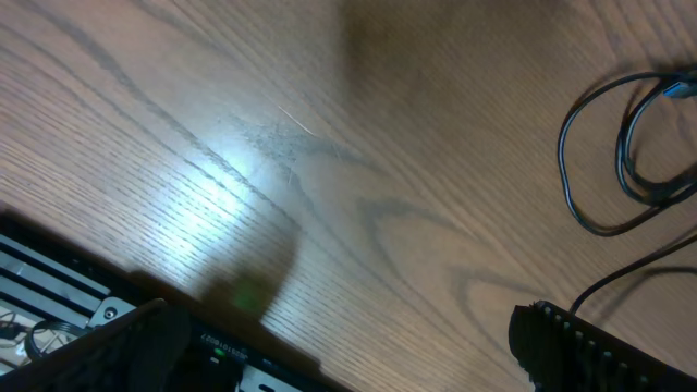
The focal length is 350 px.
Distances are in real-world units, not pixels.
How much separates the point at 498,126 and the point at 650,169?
0.503 ft

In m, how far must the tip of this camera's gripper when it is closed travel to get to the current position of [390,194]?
0.210

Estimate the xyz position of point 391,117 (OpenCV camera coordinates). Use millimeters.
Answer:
(32, -63, 280)

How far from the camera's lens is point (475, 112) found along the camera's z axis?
0.936 ft

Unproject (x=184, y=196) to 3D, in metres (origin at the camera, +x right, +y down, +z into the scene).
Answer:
(-0.135, 0.000, 0.285)

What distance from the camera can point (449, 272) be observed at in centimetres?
32.8

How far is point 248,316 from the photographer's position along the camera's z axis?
12.73 inches

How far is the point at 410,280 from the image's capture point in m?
0.327

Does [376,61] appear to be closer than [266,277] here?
Yes

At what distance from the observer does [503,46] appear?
27.2cm

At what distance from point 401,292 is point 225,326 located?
6.49 inches

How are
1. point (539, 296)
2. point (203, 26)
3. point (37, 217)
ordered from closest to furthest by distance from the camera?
point (203, 26), point (37, 217), point (539, 296)

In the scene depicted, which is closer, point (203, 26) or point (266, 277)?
point (203, 26)

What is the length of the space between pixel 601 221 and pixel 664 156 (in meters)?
0.077

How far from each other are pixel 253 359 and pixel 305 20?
0.285 m

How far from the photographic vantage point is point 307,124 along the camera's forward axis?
0.906 ft

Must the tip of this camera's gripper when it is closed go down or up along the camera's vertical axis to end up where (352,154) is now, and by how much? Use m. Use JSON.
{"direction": "up", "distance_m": 0.068}

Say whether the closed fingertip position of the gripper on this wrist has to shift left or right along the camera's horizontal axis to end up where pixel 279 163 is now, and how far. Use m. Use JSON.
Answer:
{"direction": "left", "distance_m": 0.057}

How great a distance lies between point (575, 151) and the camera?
0.995 feet

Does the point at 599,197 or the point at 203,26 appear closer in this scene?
the point at 203,26

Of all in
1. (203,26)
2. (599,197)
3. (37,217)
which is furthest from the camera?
(599,197)

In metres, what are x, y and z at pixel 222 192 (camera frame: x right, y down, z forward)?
(-0.104, -0.004, 0.286)

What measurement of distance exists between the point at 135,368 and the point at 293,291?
0.802ft

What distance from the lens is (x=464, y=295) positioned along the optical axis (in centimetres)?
33.7

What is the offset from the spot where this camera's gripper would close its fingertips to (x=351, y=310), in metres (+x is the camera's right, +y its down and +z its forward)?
(0.001, 0.073, 0.236)

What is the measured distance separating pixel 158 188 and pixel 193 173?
31 mm

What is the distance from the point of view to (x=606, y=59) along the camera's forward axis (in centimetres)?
28.2
